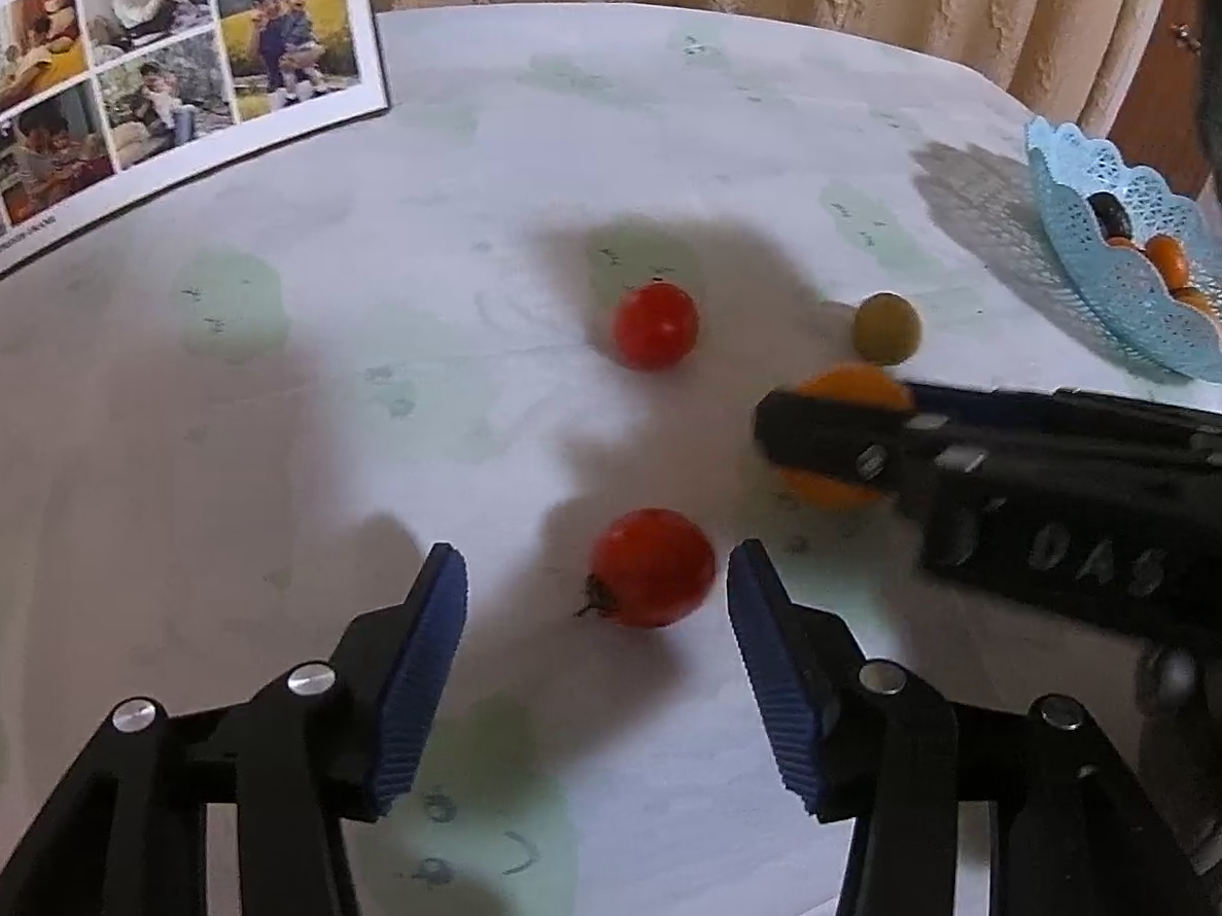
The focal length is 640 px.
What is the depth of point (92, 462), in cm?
15.0
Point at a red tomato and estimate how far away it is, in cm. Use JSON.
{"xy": [652, 558], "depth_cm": 13.1}
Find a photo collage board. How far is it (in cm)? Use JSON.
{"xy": [166, 46], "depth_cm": 21.1}
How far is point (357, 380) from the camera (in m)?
0.18
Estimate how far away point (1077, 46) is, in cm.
67.3
